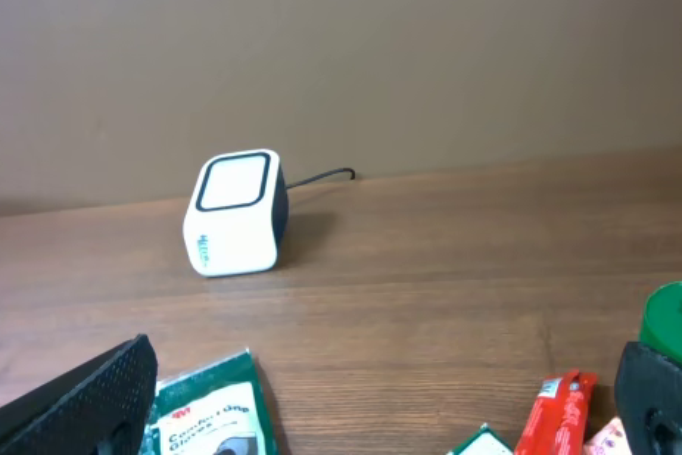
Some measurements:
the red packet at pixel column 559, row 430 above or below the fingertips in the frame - Below
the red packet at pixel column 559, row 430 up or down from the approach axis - Down
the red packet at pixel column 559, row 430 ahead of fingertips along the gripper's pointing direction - 10 cm
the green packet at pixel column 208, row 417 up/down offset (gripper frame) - Down: 18 cm
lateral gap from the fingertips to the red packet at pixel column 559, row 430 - Right: 9 cm
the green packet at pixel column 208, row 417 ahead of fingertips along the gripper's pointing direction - 13 cm
